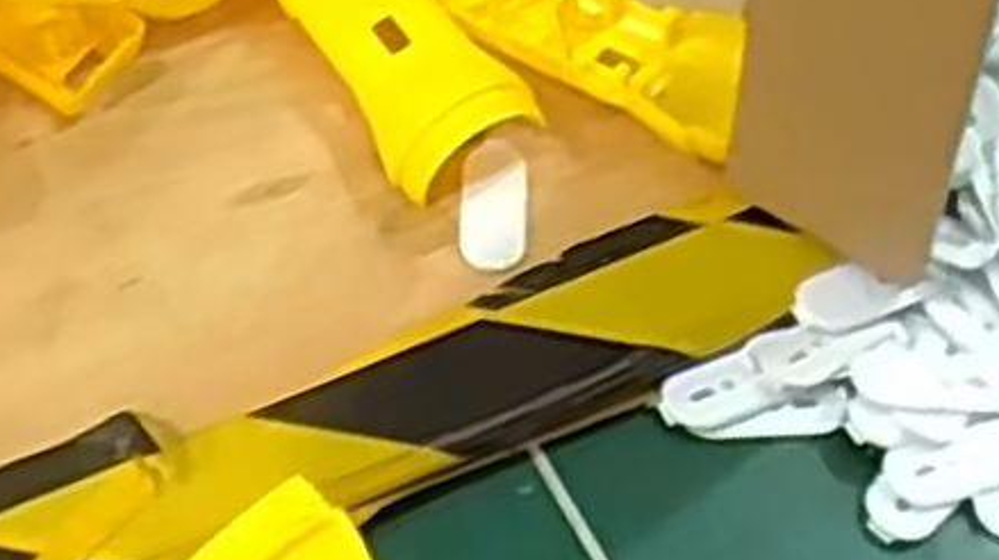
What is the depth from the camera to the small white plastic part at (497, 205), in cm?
48.8
